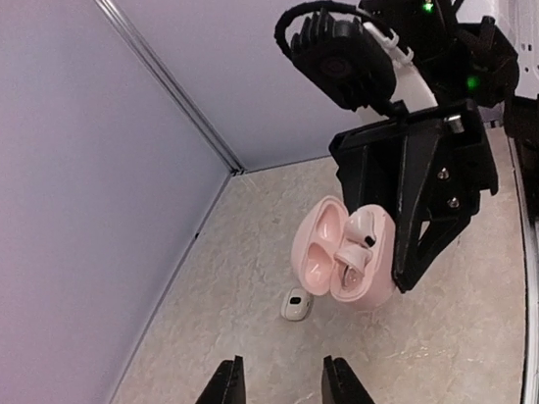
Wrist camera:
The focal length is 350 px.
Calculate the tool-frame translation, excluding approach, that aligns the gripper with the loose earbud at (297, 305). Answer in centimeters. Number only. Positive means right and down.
[3.0, 28.2]
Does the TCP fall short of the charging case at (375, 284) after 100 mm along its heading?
No
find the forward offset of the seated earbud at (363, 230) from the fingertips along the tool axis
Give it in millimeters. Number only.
70
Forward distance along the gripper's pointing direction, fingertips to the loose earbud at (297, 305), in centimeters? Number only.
33.1
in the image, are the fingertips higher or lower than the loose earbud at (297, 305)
Lower
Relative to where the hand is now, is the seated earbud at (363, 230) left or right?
right
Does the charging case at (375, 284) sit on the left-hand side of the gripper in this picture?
No
